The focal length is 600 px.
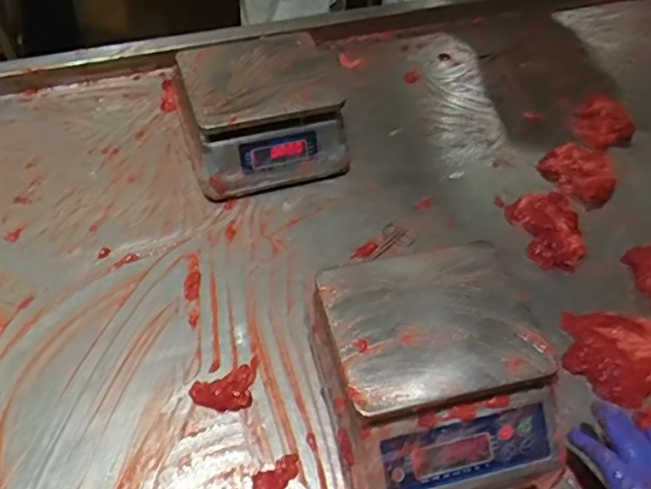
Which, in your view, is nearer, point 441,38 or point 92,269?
point 92,269

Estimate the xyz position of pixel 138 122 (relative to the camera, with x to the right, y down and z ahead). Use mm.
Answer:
(-316, -206, 1012)

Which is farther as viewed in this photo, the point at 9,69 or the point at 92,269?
the point at 9,69

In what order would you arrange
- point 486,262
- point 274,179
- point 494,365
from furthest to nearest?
1. point 274,179
2. point 486,262
3. point 494,365

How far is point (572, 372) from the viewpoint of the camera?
29.63 inches

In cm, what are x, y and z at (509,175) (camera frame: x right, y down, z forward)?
(29.1, -10.9, 94.3)

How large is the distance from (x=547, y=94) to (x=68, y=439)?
0.902 meters

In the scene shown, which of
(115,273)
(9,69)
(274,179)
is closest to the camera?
(115,273)

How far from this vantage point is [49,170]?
3.098 feet

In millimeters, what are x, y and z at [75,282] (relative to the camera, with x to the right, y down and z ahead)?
(-344, 52, 821)

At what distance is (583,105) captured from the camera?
1.013m

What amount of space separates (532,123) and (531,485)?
60.0cm

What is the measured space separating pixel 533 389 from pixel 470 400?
0.249ft

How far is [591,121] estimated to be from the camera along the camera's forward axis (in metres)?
0.998

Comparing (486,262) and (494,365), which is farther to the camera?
(486,262)

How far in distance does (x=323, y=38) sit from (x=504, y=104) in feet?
1.179

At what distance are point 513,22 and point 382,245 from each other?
535mm

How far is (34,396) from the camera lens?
71.8 centimetres

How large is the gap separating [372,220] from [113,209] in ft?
1.318

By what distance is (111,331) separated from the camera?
2.568 ft

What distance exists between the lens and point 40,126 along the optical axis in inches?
39.27

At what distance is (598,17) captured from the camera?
1.155 meters

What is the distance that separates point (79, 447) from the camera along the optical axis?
686mm
